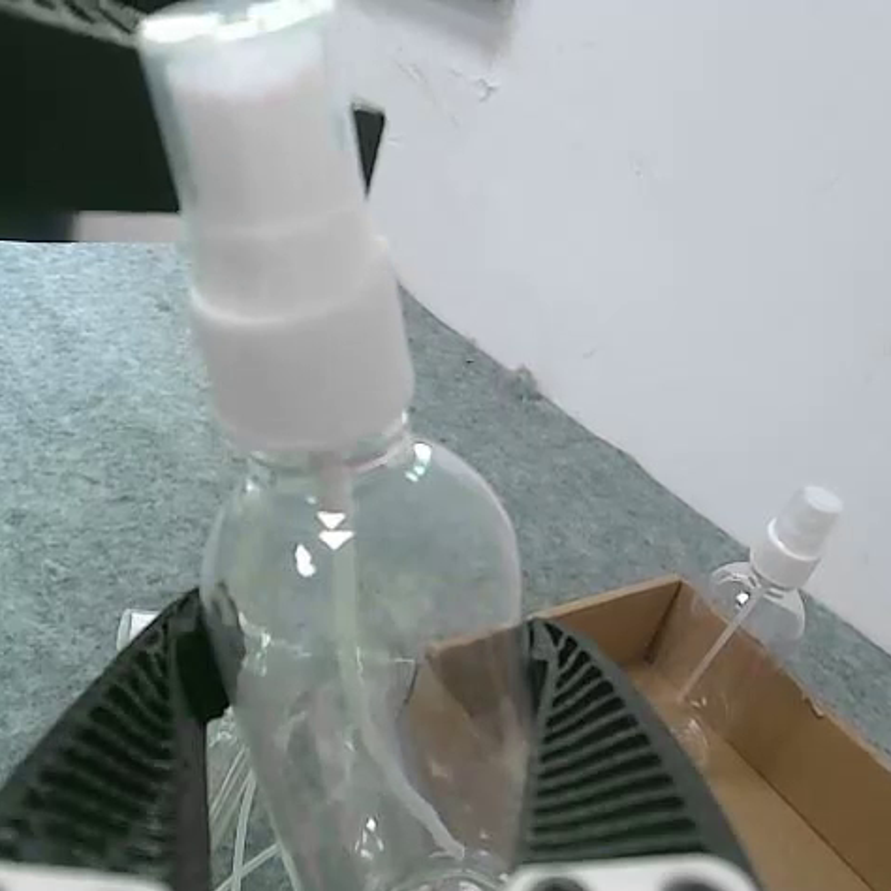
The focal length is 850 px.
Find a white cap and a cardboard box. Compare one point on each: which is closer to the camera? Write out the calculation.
White cap: pixel (786, 555), depth ~ 32.2 cm
Cardboard box: pixel (831, 826), depth ~ 35.4 cm
Comparison: 32.2 < 35.4
Closer: white cap
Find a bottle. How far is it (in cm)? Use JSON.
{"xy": [752, 596], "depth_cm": 34.1}
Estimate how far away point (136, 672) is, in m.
0.108
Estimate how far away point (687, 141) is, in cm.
53.1
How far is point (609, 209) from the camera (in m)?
0.584
